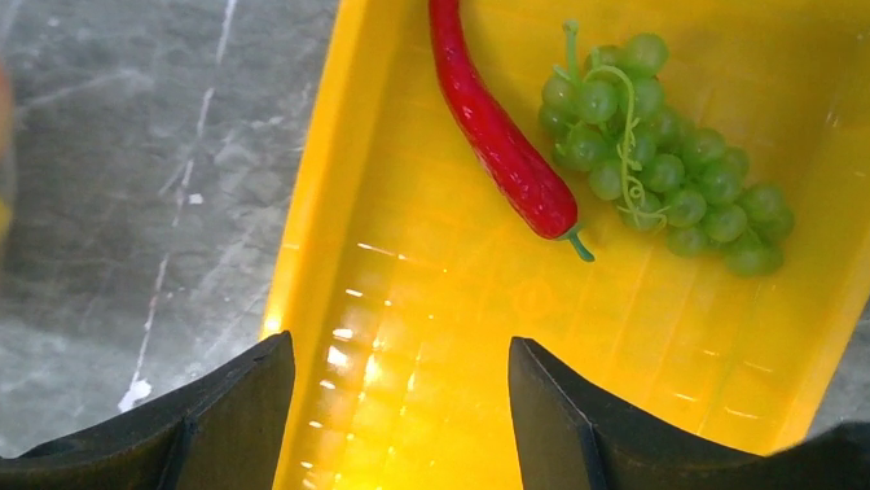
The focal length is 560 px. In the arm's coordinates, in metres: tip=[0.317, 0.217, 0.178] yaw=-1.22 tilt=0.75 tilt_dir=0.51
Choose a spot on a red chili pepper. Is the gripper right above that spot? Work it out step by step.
Red chili pepper: at (536, 192)
Going straight down, the gripper lands at: (459, 271)
Error right in the image: about 0.040 m
Error up in the image: about 0.043 m
Image right, in the arm's axes = (cos(yaw), sin(yaw)) = (cos(-1.22), sin(-1.22)) = (0.344, -0.939)
Image up, in the arm's axes = (-sin(yaw), cos(yaw)) = (0.939, 0.344)
Move = error right * image right + error up * image up = 0.040 * (0.344, -0.939) + 0.043 * (0.939, 0.344) = (0.054, -0.023) m
New position = tip + move = (0.317, 0.217) + (0.054, -0.023) = (0.371, 0.194) m
Distance to move = sqrt(0.054^2 + (-0.023)^2) = 0.059 m
Lined up (within 0.02 m)? 0.059 >= 0.02, so no
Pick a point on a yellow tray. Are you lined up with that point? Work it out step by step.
Yellow tray: at (814, 66)
Going straight down, the gripper lands at: (459, 271)
Error right in the image: about 0.174 m
Error up in the image: about 0.103 m
Image right, in the arm's axes = (cos(yaw), sin(yaw)) = (cos(-1.22), sin(-1.22)) = (0.344, -0.939)
Image up, in the arm's axes = (-sin(yaw), cos(yaw)) = (0.939, 0.344)
Move = error right * image right + error up * image up = 0.174 * (0.344, -0.939) + 0.103 * (0.939, 0.344) = (0.157, -0.128) m
New position = tip + move = (0.317, 0.217) + (0.157, -0.128) = (0.474, 0.089) m
Distance to move = sqrt(0.157^2 + (-0.128)^2) = 0.203 m
Lined up (within 0.02 m)? 0.203 >= 0.02, so no
